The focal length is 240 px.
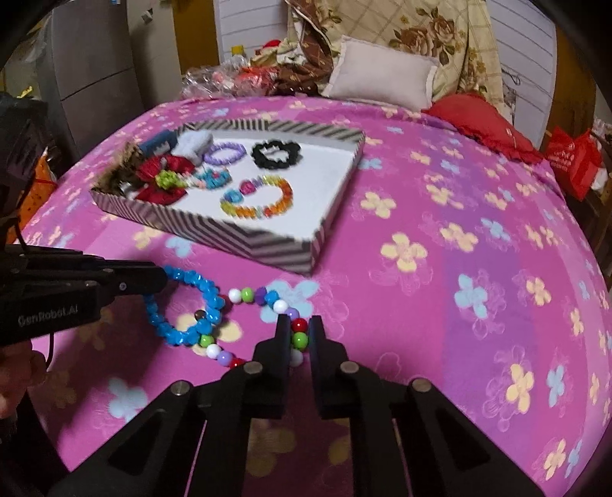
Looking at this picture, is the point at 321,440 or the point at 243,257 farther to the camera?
the point at 243,257

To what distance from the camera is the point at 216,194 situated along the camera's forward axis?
24.1 cm

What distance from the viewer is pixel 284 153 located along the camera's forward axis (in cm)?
29.7

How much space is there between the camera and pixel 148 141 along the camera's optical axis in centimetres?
28.6

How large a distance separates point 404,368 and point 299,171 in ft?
0.760

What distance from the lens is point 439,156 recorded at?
31.5 cm

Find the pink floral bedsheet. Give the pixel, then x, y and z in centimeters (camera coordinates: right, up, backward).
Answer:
(440, 306), at (10.6, -3.3, -14.6)

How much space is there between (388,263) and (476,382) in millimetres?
114

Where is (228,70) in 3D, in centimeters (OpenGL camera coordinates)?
(-30.0, 86.2, -76.2)

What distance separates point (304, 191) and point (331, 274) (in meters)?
0.107

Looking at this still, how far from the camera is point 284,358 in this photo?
0.086 meters

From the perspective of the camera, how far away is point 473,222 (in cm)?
20.4

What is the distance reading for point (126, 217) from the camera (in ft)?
0.732

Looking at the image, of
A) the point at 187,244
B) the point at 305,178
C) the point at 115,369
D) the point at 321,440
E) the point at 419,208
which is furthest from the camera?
the point at 305,178

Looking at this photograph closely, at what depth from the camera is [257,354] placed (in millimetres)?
88

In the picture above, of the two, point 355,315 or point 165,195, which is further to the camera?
point 165,195

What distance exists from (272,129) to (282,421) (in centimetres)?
35.7

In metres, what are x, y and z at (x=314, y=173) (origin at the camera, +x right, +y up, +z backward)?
(0.022, 0.102, -0.258)
